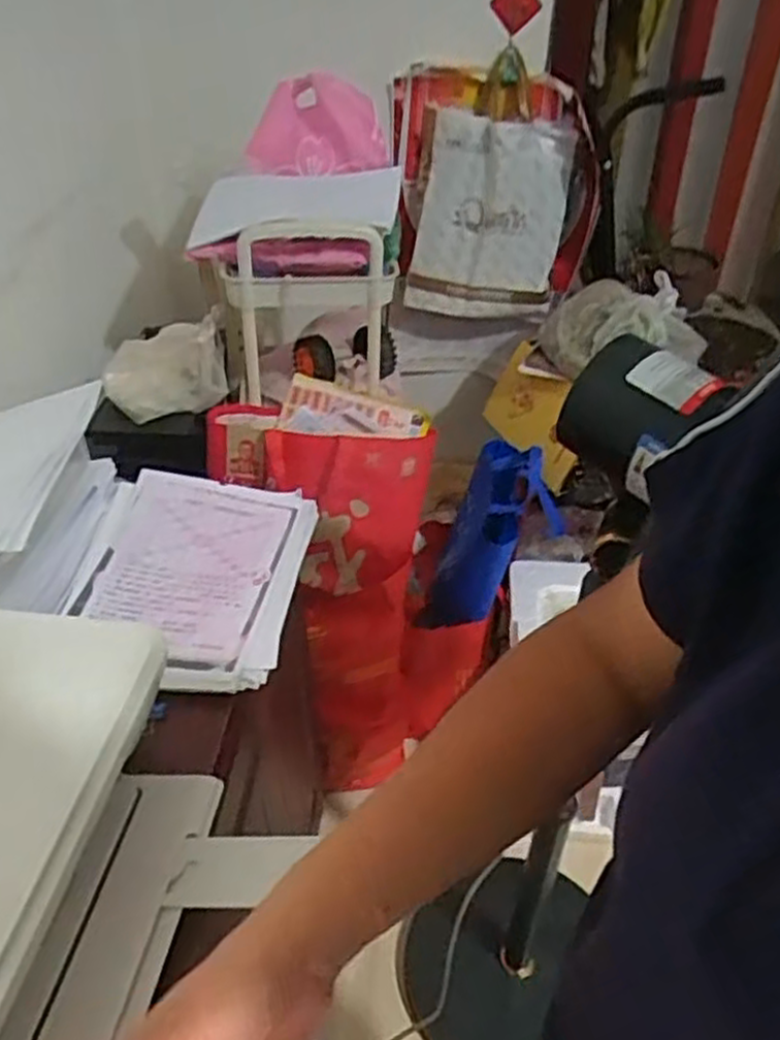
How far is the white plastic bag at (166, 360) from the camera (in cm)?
125.4
